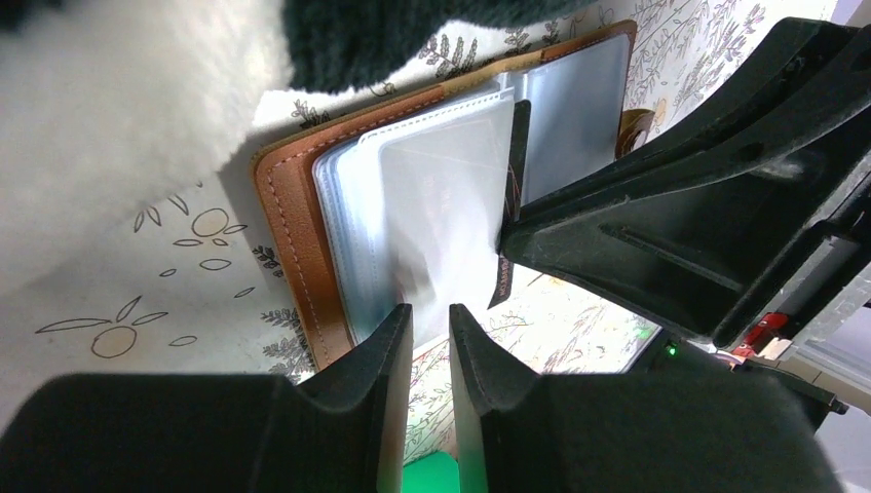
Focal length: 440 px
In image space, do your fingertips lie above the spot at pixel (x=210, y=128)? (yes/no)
No.

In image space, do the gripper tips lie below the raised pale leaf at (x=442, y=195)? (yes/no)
Yes.

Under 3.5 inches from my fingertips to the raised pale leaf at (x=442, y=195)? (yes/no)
Yes.

